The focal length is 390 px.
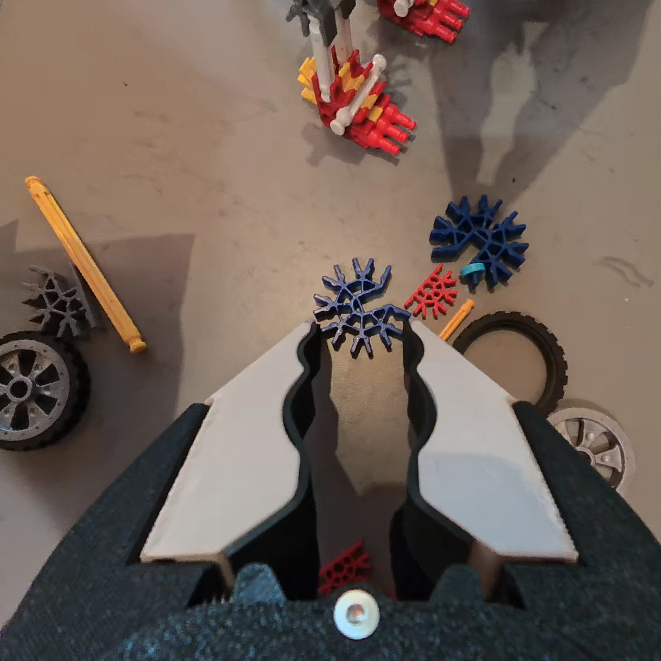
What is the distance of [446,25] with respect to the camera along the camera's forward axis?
0.18m

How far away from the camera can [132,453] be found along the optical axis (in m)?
0.15

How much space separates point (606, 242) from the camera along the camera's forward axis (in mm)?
153

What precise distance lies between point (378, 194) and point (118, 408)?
5.33 inches

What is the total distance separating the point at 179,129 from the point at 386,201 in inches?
3.73

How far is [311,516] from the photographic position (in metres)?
0.07

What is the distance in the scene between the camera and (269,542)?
6.5 centimetres

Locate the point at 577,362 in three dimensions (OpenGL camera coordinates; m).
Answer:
(0.097, -0.013, -0.144)

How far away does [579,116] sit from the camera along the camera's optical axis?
166 mm

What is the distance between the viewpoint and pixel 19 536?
0.15m

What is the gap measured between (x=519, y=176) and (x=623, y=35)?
3.20 inches

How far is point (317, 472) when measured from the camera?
14.5 centimetres

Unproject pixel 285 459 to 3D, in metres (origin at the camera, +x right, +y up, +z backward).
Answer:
(-0.009, -0.027, -0.077)

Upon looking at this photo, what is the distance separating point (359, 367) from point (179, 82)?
14.8 cm

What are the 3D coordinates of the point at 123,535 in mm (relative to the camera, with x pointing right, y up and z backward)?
(-34, -35, -65)

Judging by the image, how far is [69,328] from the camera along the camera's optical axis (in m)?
0.17

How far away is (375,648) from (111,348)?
0.15m
